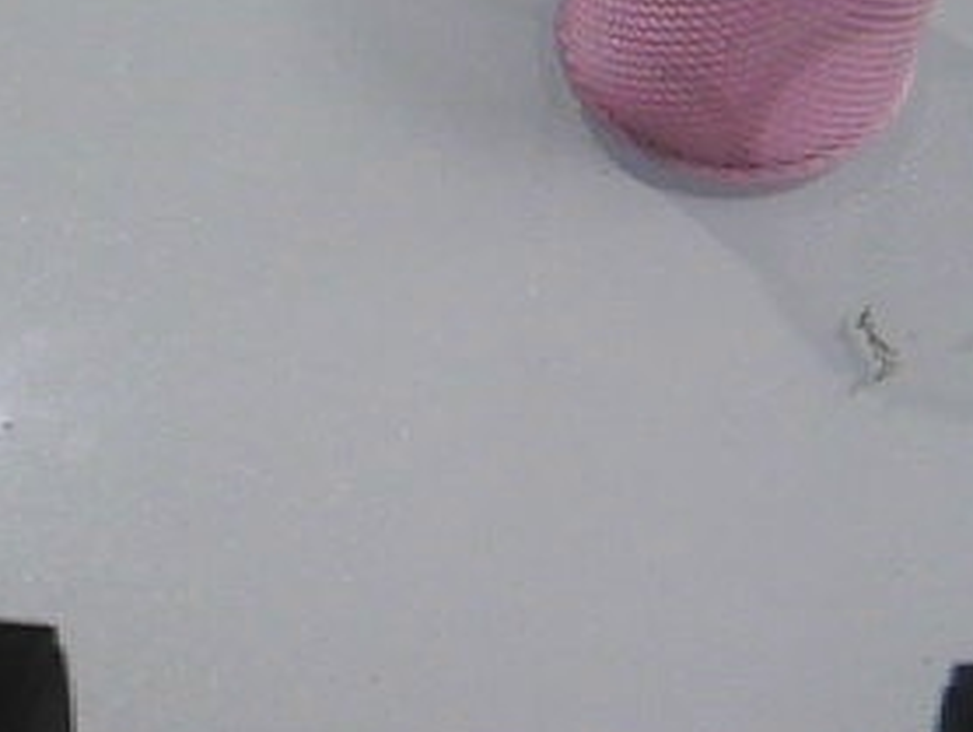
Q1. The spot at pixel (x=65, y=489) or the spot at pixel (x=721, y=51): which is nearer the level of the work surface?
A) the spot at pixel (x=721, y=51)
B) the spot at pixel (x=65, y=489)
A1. B)

